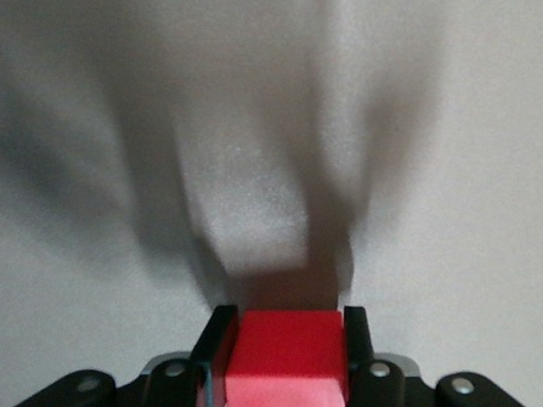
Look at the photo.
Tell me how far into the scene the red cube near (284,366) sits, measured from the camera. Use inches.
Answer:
roughly 5.1 in
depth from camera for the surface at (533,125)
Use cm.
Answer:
roughly 13.8 cm
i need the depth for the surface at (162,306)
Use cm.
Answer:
roughly 16.8 cm
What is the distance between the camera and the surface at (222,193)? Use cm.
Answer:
roughly 14.8 cm
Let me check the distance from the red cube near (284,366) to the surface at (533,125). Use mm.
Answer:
roughly 104 mm
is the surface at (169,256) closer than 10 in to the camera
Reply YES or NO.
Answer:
YES
